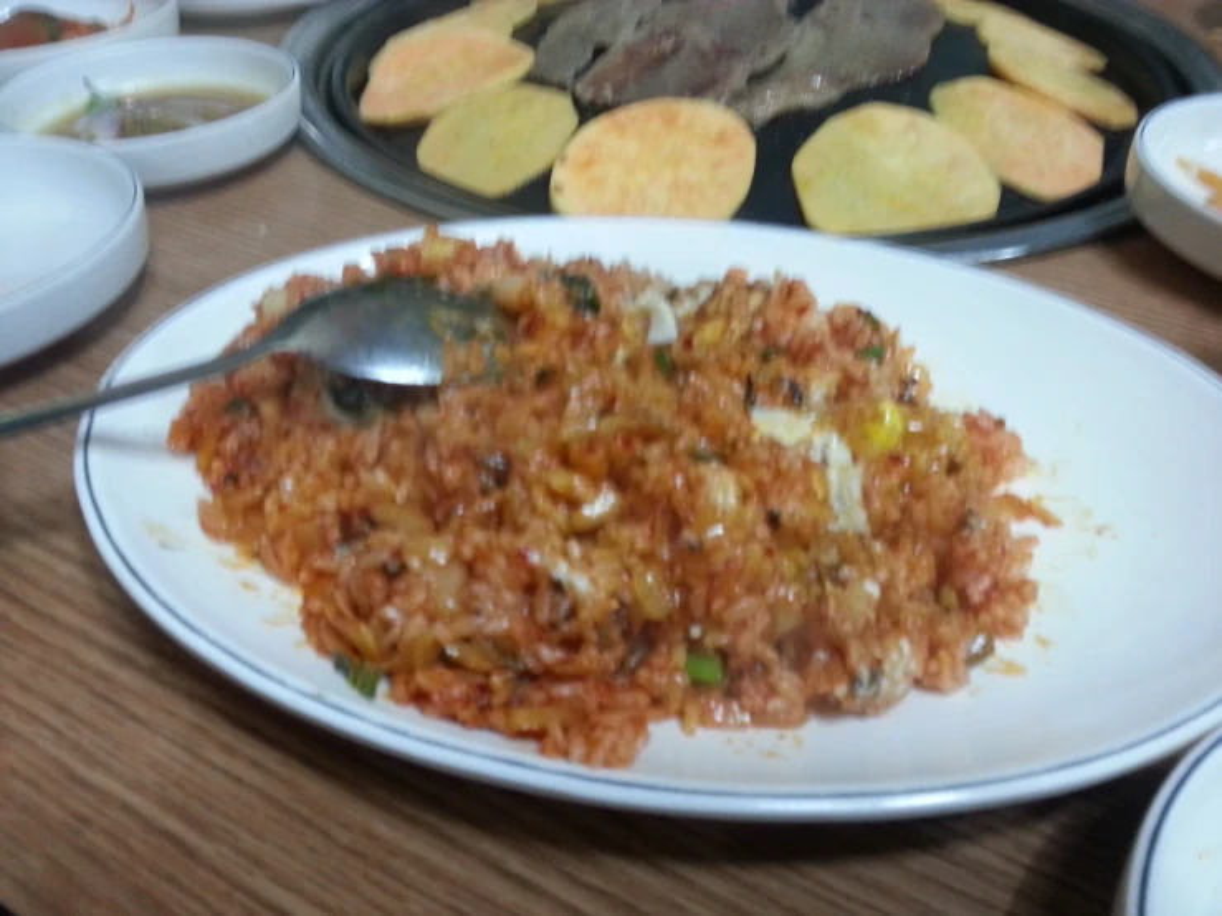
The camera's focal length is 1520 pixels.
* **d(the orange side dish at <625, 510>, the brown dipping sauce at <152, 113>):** 10.9 in
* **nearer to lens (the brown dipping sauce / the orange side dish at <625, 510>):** the orange side dish
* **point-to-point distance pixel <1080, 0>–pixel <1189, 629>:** 15.7 in
